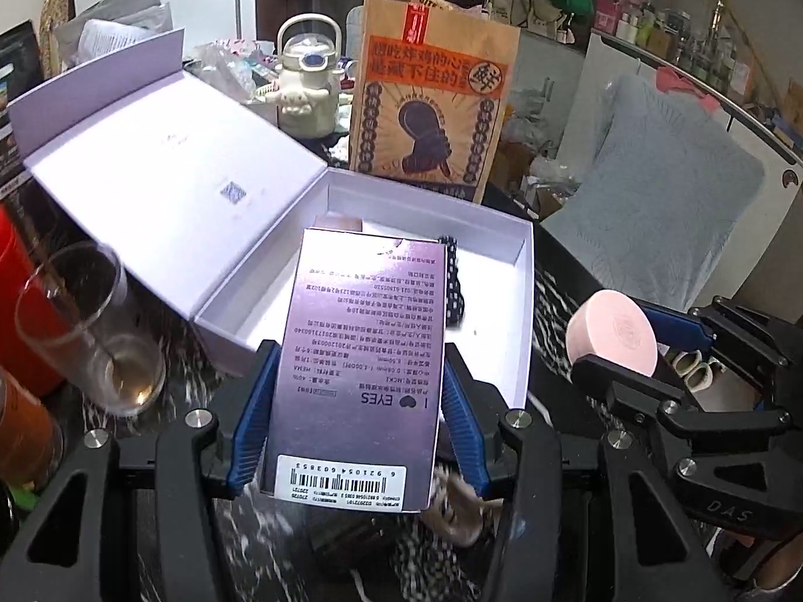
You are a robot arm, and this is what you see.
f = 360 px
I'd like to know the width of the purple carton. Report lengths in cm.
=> I'd estimate 4.9 cm.
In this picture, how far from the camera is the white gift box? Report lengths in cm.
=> Close to 27.7 cm.
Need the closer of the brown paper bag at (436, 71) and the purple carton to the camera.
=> The purple carton, by the look of it.
